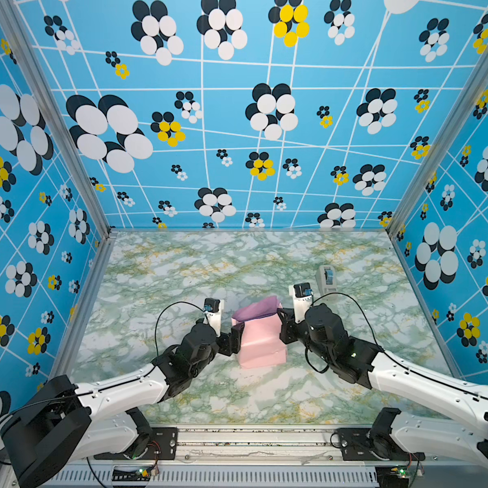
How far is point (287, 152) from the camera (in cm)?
100.6
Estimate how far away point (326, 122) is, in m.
0.931
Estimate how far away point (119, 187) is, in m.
1.114
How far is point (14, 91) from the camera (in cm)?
75.9
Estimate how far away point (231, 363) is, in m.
0.891
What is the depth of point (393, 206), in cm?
119.4
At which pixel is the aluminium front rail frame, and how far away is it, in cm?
(203, 458), 73.9 cm
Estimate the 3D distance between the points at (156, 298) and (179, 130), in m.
0.559
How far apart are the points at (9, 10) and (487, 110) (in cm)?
122.4
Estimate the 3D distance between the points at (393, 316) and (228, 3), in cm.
99.9
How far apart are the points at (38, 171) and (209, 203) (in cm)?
56.7
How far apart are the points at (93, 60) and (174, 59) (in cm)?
21.6
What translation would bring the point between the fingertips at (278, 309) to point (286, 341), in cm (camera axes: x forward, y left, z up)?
-9.5, -0.4, -5.9
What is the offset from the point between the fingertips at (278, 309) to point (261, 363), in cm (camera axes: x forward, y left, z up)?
5.5, 3.8, -16.4
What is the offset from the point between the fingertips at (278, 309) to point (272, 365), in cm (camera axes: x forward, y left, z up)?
6.2, 0.7, -17.3
